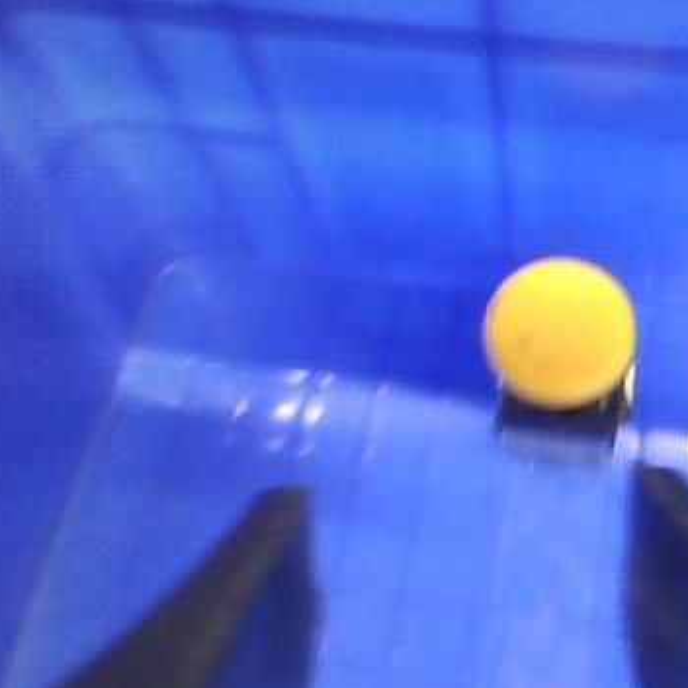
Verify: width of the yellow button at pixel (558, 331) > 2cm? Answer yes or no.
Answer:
yes
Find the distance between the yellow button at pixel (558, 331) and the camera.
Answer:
23.4cm
